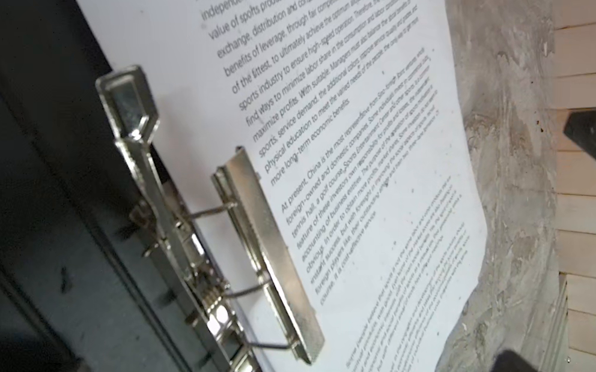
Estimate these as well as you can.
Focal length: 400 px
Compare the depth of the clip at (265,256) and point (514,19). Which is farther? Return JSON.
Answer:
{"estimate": "point (514,19)"}
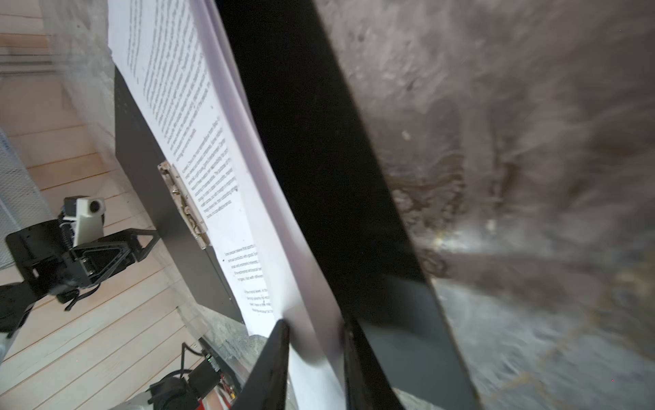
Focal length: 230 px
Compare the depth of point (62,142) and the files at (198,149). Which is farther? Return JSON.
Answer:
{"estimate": "point (62,142)"}
